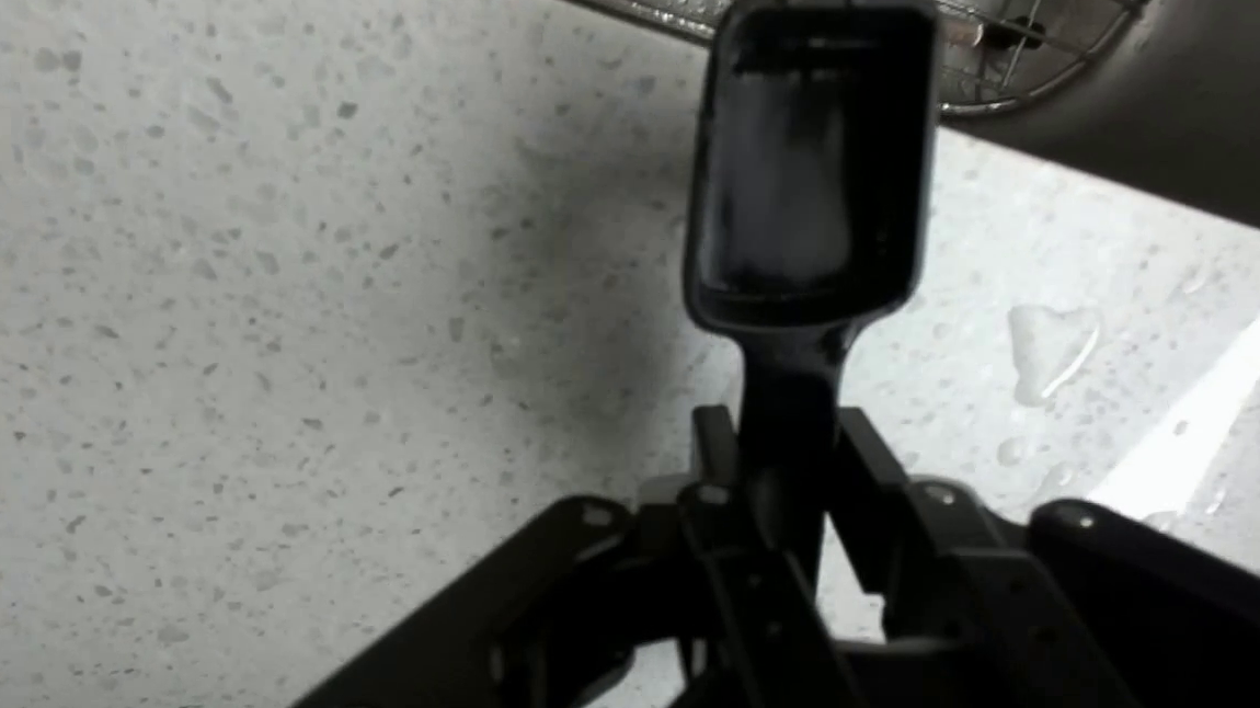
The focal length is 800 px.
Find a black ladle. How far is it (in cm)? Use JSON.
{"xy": [816, 184], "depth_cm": 13.2}
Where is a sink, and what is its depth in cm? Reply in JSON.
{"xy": [1217, 120], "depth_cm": 33.6}
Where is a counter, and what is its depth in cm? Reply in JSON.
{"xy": [251, 306], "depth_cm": 16.0}
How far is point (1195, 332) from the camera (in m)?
0.199
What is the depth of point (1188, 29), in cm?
37.3
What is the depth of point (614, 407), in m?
0.180
